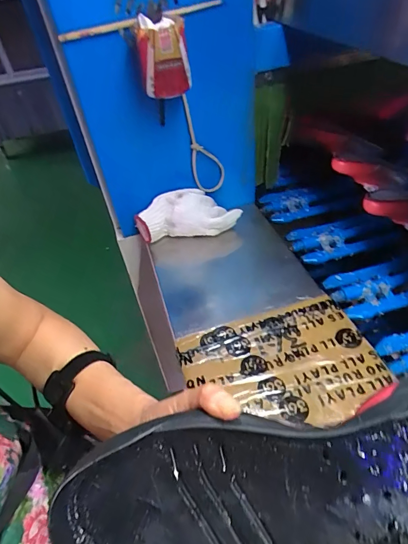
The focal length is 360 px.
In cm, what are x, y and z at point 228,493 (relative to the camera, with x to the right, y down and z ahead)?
(1.6, 14.7, 24.2)

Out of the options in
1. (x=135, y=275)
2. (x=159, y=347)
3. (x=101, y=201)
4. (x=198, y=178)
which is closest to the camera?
(x=198, y=178)

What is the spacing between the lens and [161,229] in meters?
0.684

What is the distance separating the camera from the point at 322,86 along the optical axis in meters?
0.811

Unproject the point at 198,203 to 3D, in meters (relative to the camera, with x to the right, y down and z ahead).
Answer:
(-0.010, -0.123, 0.652)

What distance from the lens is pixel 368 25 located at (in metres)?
0.583

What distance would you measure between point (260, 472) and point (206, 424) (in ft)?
0.162

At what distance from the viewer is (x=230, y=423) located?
0.749 feet

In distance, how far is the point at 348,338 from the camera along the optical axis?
0.491 metres

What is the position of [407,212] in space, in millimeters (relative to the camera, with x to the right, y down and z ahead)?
(333, -97, 596)

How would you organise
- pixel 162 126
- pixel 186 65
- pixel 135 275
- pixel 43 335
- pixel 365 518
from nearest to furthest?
pixel 365 518 < pixel 43 335 < pixel 186 65 < pixel 162 126 < pixel 135 275

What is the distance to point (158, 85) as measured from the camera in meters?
0.510

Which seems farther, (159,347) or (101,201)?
(101,201)

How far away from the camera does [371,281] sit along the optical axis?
1.958ft

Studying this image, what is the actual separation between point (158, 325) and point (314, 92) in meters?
0.666

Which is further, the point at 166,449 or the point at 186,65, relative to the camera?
the point at 186,65

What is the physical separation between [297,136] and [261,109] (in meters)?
0.177

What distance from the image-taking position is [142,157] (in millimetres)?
624

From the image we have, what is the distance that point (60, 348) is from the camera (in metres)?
0.381

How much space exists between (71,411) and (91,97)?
45.0 centimetres

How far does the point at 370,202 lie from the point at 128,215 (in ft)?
1.388

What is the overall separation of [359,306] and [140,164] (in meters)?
0.431

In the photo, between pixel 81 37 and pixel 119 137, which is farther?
pixel 119 137
